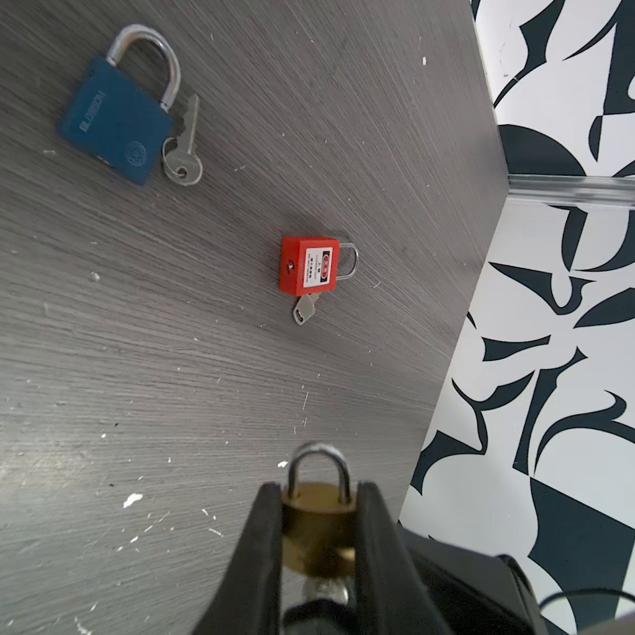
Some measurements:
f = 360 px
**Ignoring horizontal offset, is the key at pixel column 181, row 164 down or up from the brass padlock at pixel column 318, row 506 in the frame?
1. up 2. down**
1

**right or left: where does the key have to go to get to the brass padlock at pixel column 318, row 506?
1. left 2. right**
2

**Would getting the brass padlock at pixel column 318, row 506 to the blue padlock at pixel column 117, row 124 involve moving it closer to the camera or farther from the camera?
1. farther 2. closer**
1

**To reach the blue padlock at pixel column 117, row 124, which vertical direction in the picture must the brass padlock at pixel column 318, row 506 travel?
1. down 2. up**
2

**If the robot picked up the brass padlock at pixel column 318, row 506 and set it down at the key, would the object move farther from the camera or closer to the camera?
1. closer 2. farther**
2

